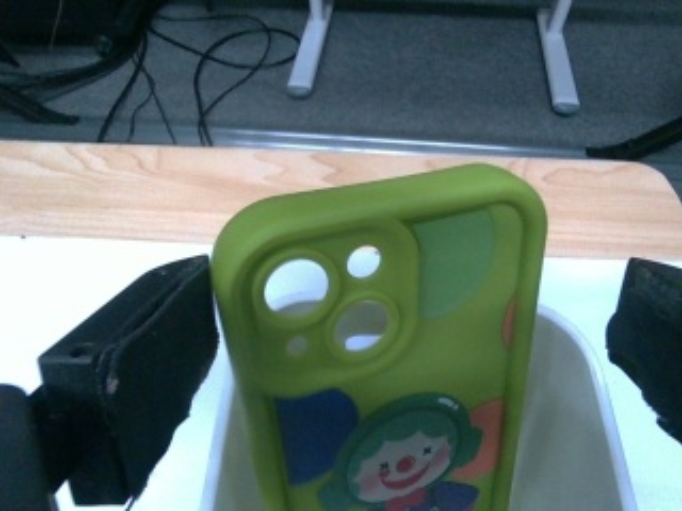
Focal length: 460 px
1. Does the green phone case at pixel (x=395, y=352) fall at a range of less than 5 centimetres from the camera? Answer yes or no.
no
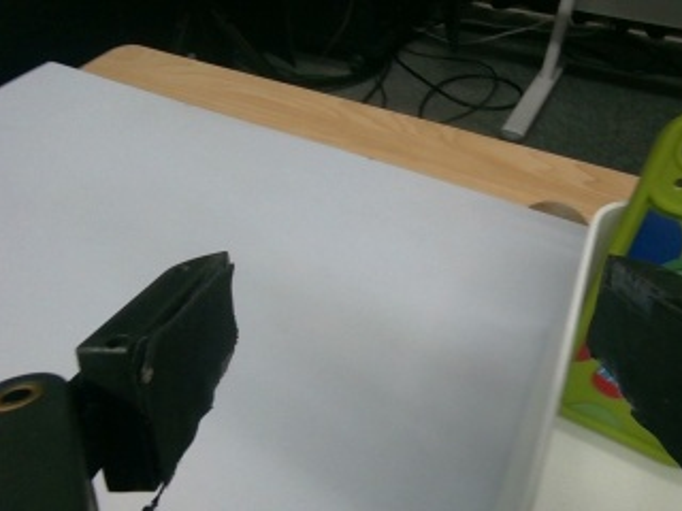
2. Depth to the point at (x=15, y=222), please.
I'd say 35.8 centimetres.
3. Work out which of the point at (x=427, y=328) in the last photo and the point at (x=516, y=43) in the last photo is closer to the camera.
The point at (x=427, y=328) in the last photo.
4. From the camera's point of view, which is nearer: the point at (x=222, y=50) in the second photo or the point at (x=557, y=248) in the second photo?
Pretty sure it's the point at (x=557, y=248) in the second photo.
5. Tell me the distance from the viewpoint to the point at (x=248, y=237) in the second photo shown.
33.2 centimetres or so.
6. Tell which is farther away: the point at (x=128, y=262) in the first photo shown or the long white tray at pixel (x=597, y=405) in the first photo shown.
Farther: the point at (x=128, y=262) in the first photo shown
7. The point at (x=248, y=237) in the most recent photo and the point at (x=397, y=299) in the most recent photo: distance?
Close to 11.7 centimetres.
